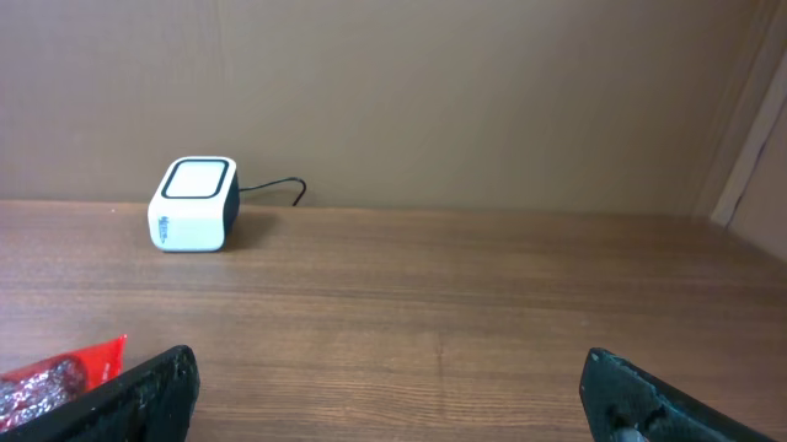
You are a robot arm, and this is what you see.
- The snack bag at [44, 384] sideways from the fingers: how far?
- Left by 8.9 in.
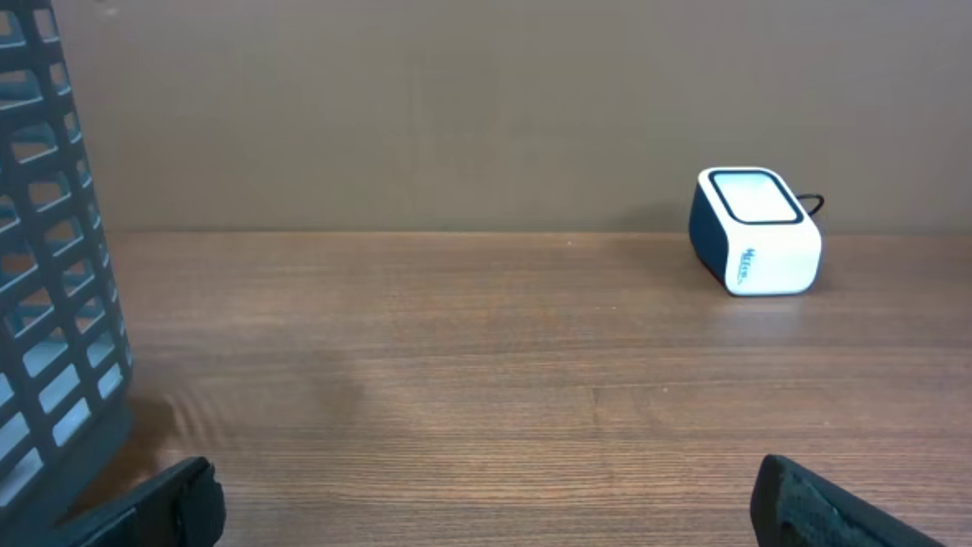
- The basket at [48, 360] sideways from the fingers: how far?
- Left by 8.5 in.
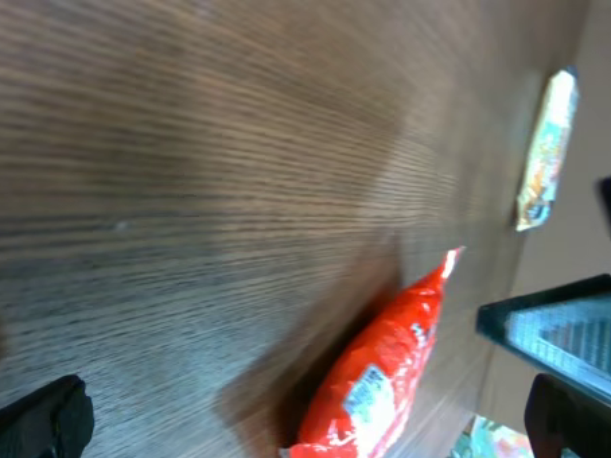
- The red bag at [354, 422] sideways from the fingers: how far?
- Right by 0.8 in.
